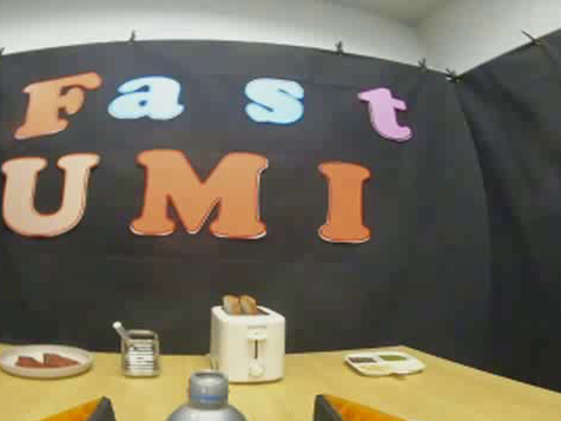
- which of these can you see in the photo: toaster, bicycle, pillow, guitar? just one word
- toaster
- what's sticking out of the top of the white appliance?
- slices of bread
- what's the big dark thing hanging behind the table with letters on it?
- it's a black curtain or cloth backdrop.
- how far is the white toaster @ [246, 344] from the flat tray @ [385, 364] in real life
In inches, please.
- 12.6 inches
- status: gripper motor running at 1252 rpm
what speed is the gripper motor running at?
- 1252 rpm
